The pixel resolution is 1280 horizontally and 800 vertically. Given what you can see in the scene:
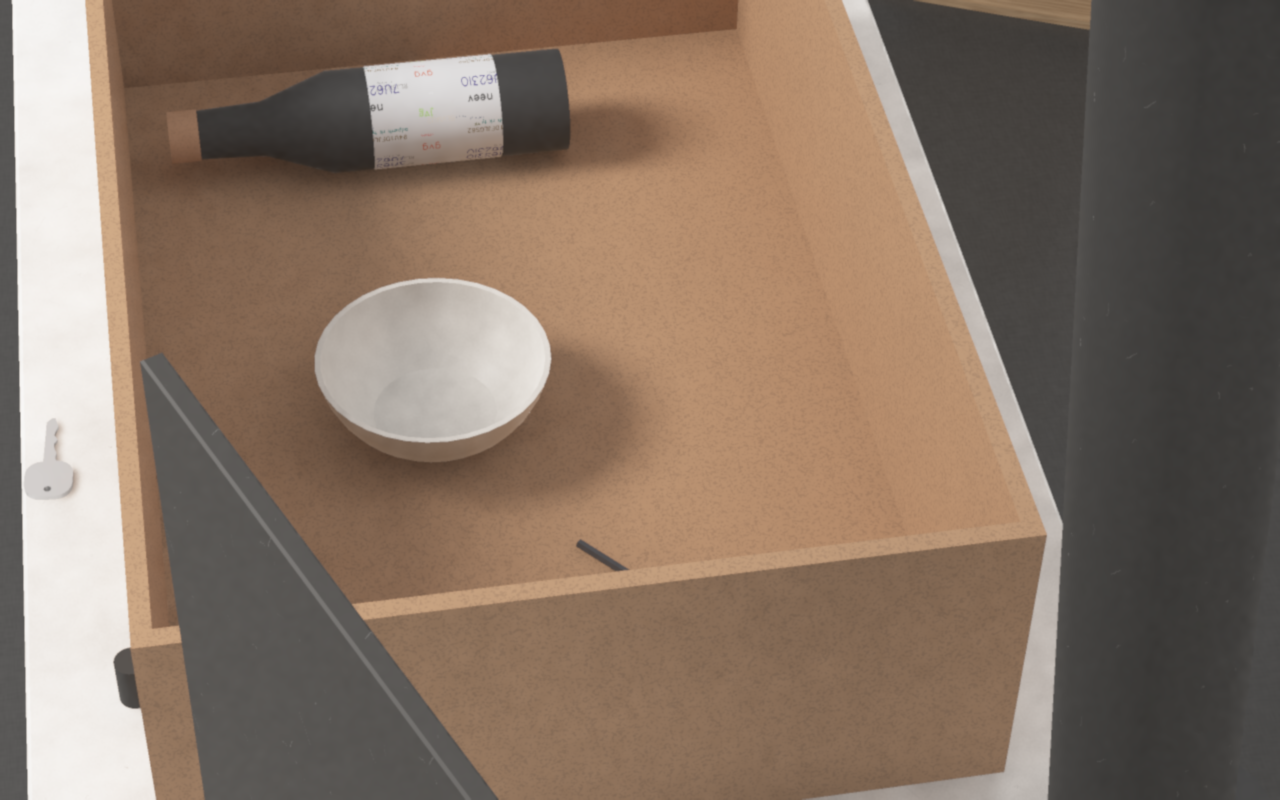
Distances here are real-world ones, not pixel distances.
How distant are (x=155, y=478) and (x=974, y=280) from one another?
59.83 inches

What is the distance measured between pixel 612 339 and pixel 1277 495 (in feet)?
4.112

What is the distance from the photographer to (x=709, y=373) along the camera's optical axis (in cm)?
154.3

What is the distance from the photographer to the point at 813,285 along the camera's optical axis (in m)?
1.596

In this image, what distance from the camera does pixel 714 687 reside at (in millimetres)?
1270

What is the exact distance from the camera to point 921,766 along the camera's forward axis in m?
1.341

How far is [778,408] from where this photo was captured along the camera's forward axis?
1525 mm

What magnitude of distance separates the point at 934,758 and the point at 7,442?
1522mm

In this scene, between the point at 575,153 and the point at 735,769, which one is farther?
the point at 575,153

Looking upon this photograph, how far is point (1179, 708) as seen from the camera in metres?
0.948

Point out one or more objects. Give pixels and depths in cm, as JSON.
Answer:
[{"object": "bowl", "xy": [433, 368], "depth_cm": 153.5}, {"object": "key", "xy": [49, 471], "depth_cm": 148.1}]

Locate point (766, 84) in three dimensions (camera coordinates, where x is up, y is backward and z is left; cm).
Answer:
(19.0, -169.0, -7.6)

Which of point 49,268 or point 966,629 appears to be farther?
point 49,268

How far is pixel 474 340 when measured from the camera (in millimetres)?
1533

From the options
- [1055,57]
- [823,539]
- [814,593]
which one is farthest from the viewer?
[1055,57]

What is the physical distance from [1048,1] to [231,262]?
5.759 ft

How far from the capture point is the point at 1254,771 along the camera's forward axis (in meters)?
2.413

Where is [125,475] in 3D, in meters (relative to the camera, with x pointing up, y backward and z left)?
(-0.034, -1.251, 0.229)
